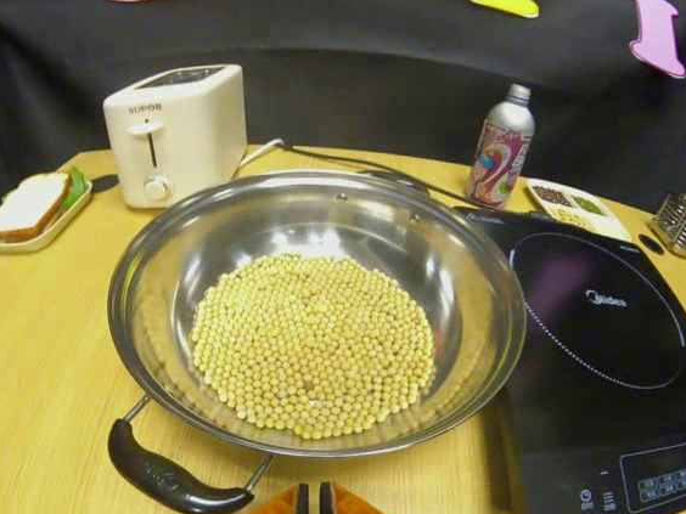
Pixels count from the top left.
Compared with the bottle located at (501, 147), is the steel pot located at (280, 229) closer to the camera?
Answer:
yes
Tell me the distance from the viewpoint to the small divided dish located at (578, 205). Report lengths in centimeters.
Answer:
about 50.2 centimeters
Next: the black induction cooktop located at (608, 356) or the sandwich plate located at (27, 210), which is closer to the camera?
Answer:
the black induction cooktop
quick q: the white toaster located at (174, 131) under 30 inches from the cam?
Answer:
yes
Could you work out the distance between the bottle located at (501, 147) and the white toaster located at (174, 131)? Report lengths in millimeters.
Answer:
about 357 millimeters
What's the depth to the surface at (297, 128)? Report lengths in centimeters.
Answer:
about 66.2 centimeters
